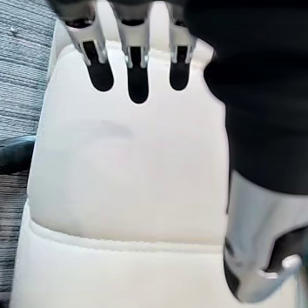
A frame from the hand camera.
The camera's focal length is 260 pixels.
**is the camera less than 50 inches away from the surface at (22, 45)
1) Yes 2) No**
1) Yes

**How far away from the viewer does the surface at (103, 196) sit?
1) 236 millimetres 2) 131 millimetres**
1) 236 millimetres

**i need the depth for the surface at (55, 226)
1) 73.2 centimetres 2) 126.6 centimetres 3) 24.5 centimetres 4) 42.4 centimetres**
3) 24.5 centimetres

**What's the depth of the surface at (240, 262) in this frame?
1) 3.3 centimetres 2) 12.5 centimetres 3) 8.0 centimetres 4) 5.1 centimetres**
3) 8.0 centimetres

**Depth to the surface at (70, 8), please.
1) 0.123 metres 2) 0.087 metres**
2) 0.087 metres

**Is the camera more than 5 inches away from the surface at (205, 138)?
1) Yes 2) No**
1) Yes

